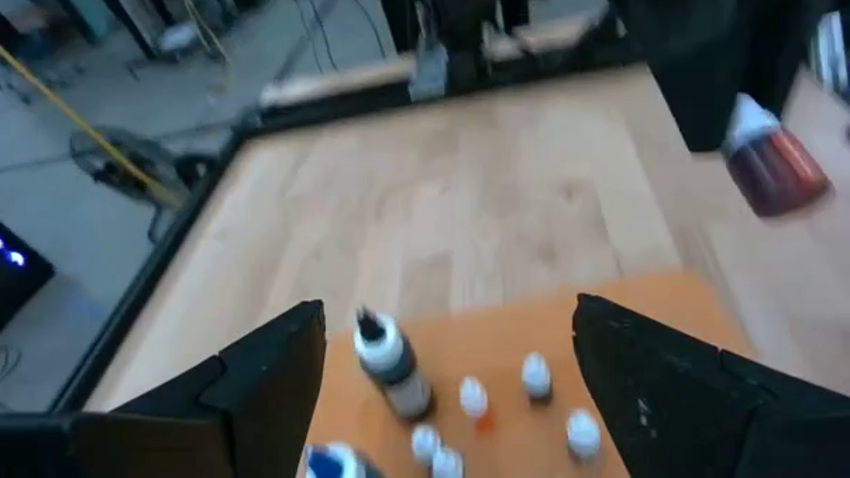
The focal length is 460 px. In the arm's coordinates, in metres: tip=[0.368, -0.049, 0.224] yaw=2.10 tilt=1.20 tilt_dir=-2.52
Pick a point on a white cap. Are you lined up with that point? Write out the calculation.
White cap: at (472, 392)
Spot straight below the gripper: below the image
Error right in the image: about -0.012 m
Error up in the image: about 0.088 m
Image right, in the arm's axes = (cos(yaw), sin(yaw)) = (cos(2.10), sin(2.10)) = (-0.505, 0.863)
Image up, in the arm's axes = (-sin(yaw), cos(yaw)) = (-0.863, -0.505)
Move = error right * image right + error up * image up = -0.012 * (-0.505, 0.863) + 0.088 * (-0.863, -0.505) = (-0.070, -0.055) m
Target = tip + move = (0.368, -0.049) + (-0.070, -0.055) = (0.298, -0.104) m
Length of the move = sqrt((-0.070)^2 + (-0.055)^2) = 0.089 m
Lined up (within 0.02 m)? 0.089 >= 0.02, so no
